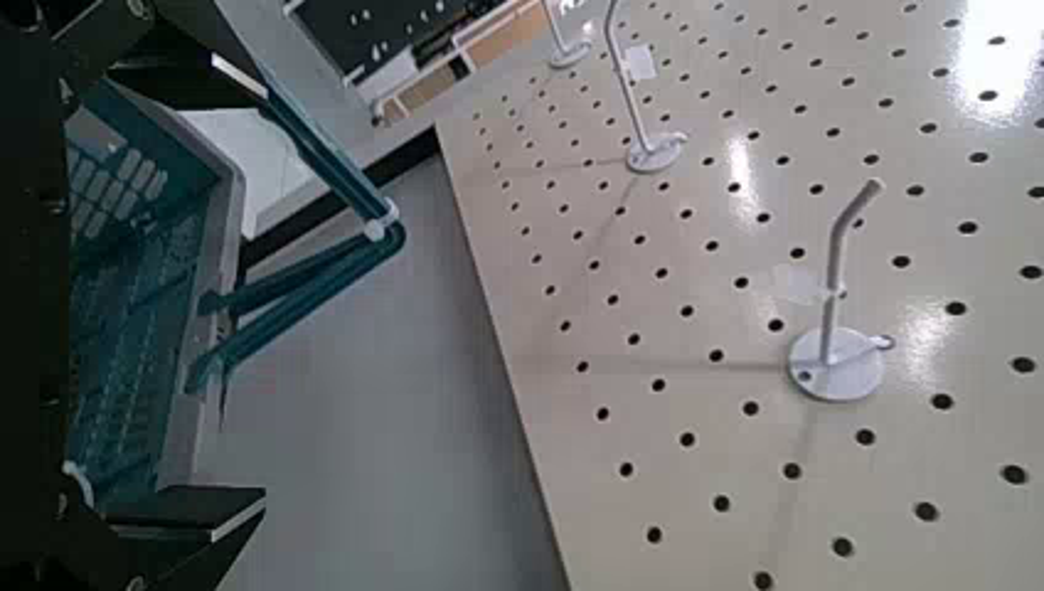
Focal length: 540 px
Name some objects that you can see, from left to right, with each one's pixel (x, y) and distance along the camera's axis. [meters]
white metal hook: [567, 55], 0.453 m
beige perforated board: [643, 333], 0.263 m
white metal hook: [651, 153], 0.332 m
white metal hook: [831, 363], 0.210 m

